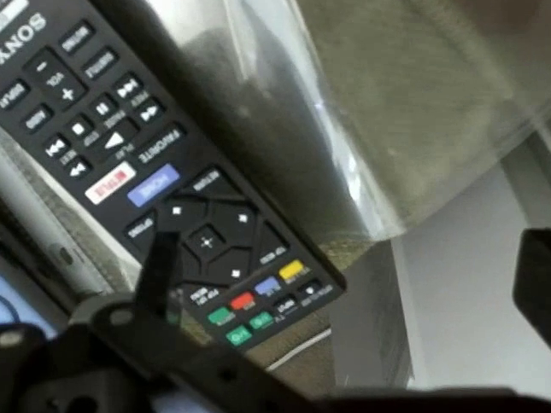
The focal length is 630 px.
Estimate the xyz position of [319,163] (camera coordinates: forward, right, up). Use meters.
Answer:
(0.185, 0.013, 0.013)

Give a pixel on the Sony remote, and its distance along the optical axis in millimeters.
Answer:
(141,145), 170 millimeters

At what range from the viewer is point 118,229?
0.597ft

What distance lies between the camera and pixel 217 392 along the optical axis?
0.289ft

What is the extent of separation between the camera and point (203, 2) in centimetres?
16.6

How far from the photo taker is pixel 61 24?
6.07 inches

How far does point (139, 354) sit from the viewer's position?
0.104 meters

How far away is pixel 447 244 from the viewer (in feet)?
0.999

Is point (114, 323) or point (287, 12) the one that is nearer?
point (114, 323)

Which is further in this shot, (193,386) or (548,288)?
(548,288)

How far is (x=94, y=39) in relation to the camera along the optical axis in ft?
0.512

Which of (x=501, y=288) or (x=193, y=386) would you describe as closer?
(x=193, y=386)

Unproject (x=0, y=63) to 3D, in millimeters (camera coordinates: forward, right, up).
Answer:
(159, -72, 38)

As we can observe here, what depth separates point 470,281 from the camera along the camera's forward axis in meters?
0.279

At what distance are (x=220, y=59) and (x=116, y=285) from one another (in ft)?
0.293

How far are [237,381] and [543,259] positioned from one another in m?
0.093

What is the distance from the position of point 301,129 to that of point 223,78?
0.088ft

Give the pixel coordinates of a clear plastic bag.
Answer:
(282,64)

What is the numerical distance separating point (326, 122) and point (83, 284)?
10.1 centimetres
